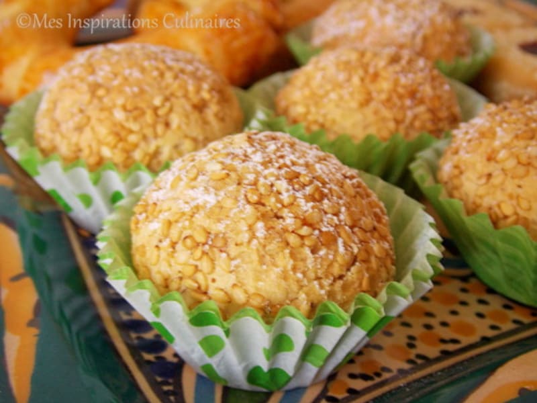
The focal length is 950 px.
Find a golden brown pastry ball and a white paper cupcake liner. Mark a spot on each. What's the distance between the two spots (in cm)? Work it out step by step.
Golden brown pastry ball: at (262, 228), depth ≈ 15.0 cm
White paper cupcake liner: at (288, 332), depth ≈ 14.6 cm
Difference across the image ≈ 1.6 cm
Depth difference = 15.0 − 14.6 = 0.4 cm
Distance = √(difference across the image² + depth difference²) = √(1.6² + 0.4²) = 1.6 cm
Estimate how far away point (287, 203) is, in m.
0.153
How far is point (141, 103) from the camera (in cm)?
19.0
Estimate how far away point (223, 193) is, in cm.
15.4
